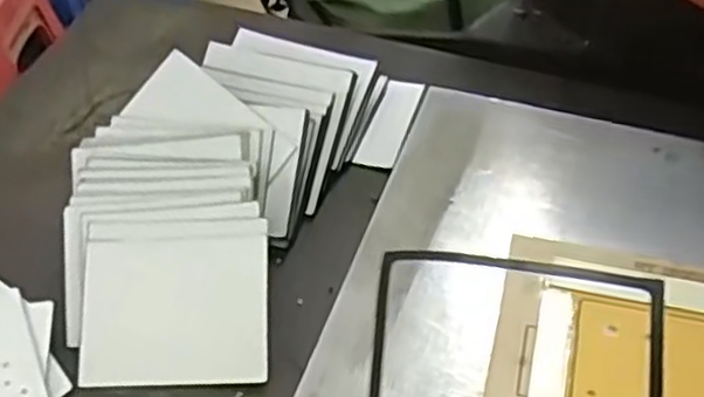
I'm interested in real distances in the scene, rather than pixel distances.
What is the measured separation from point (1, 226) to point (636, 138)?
1.425ft

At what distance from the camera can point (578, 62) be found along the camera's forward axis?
2.234 feet

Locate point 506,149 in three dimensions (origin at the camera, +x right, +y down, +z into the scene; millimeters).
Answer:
(98, -31, 504)

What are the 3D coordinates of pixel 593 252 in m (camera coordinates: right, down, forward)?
(0.135, 0.030, 0.443)

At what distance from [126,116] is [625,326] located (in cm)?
33.2

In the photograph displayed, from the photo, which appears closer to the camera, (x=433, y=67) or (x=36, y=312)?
(x=36, y=312)

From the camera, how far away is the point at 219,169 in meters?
0.49

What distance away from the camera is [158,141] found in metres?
0.51

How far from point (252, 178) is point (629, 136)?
24.4 centimetres

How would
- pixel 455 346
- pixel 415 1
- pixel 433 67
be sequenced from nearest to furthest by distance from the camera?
pixel 455 346 < pixel 433 67 < pixel 415 1

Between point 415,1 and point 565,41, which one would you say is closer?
point 565,41

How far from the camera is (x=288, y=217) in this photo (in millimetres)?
496

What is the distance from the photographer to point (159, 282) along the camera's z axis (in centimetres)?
46.1

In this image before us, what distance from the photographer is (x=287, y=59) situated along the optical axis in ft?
1.81

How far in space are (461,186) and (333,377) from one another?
0.486 feet

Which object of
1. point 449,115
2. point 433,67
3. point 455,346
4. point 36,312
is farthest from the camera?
point 433,67

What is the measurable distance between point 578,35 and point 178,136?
0.36 metres

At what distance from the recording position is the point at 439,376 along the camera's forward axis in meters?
0.41

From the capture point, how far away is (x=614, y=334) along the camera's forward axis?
1.274 feet

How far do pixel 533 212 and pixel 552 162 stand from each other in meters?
0.04

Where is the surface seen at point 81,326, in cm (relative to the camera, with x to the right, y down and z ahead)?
(-15.6, 7.4, 46.0)

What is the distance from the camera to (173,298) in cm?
45.7

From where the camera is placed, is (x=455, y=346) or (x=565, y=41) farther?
(x=565, y=41)
